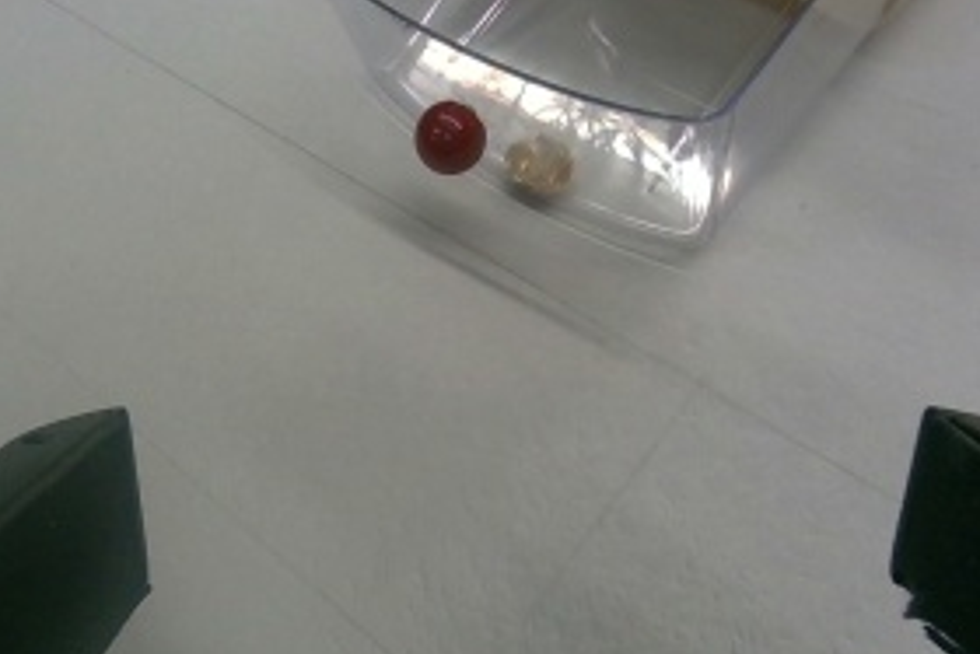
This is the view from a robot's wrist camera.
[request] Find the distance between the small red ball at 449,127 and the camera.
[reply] The depth is 17.9 centimeters.
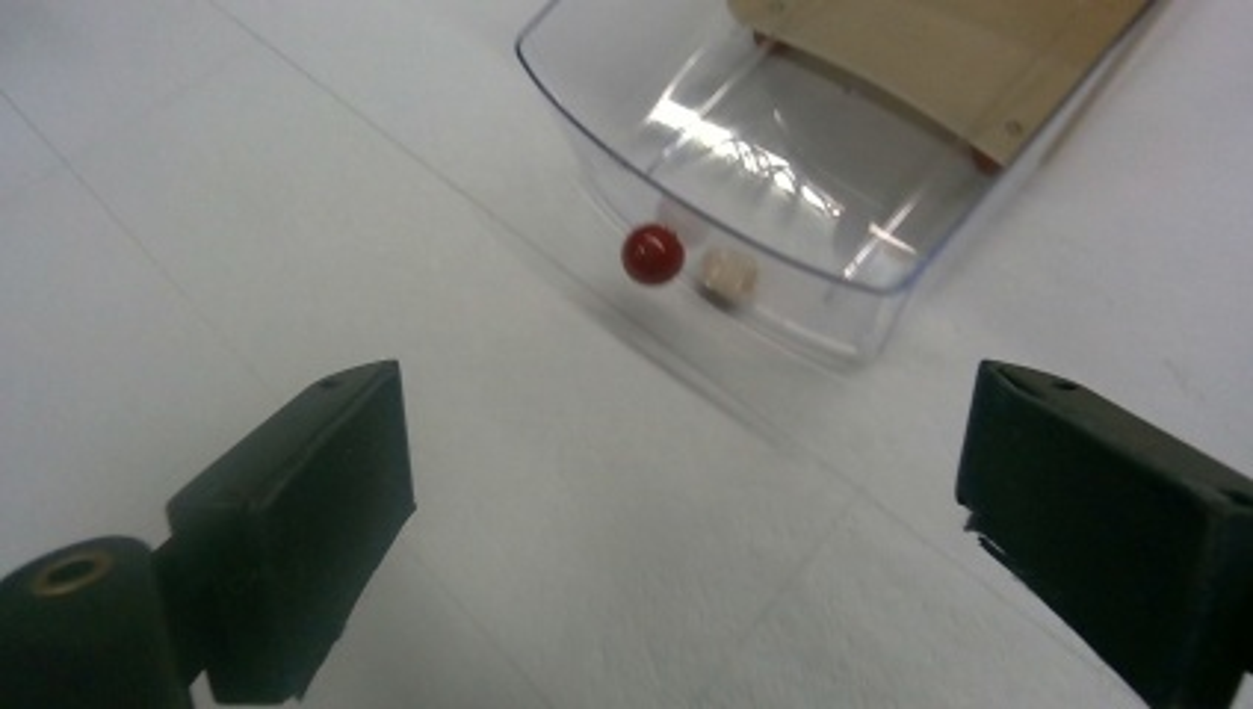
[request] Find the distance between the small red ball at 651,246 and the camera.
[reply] The depth is 17.1 centimeters.
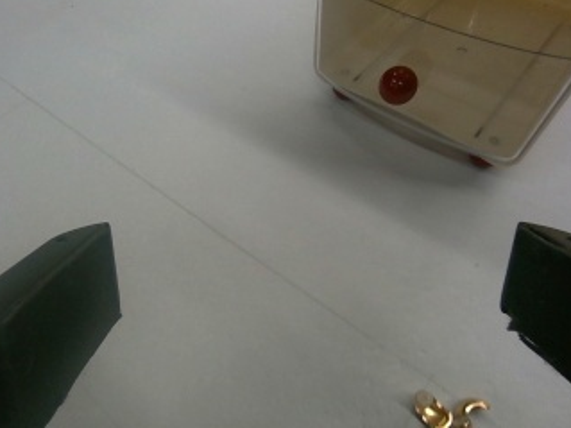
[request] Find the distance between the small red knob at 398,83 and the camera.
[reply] The depth is 17.5 centimeters.
